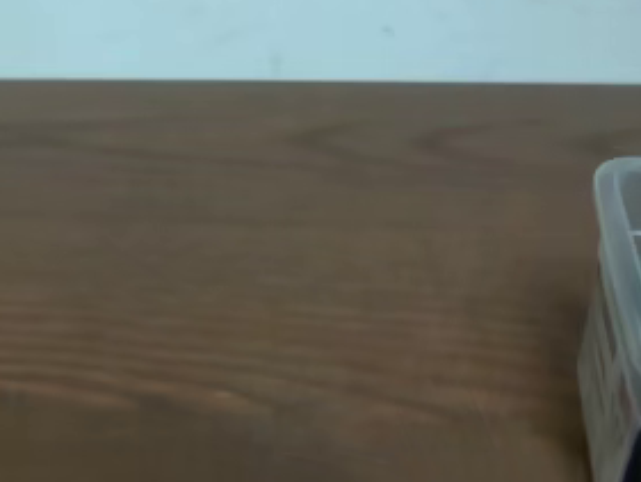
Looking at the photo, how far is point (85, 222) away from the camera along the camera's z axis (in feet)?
1.47

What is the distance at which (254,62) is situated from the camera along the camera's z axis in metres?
0.60

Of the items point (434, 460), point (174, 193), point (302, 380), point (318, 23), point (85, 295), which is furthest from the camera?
point (318, 23)

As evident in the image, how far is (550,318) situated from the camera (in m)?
0.38

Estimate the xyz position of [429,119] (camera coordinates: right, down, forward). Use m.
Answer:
(0.080, -0.091, 0.561)

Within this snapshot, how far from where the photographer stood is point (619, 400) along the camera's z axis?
0.853 ft

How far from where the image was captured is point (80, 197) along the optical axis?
0.47 meters

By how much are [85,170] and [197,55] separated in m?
0.16

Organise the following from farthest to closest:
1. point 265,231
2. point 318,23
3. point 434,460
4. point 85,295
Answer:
point 318,23 > point 265,231 > point 85,295 > point 434,460

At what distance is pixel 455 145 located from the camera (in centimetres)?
52.8

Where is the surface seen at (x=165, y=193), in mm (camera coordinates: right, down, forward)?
(-102, -31, 475)

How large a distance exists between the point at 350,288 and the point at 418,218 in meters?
0.08

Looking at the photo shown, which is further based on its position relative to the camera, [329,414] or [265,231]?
[265,231]

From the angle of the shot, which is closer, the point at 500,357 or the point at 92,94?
the point at 500,357

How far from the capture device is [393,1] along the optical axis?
0.57 meters

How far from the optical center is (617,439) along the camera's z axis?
26.3 centimetres

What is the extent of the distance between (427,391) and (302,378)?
5.7 cm

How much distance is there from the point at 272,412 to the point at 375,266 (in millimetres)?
117

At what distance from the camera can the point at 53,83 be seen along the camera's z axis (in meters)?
0.61

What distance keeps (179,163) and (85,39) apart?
17.5 centimetres

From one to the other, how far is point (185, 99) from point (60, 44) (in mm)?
121

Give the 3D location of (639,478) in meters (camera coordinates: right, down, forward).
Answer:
(0.039, 0.029, 0.097)
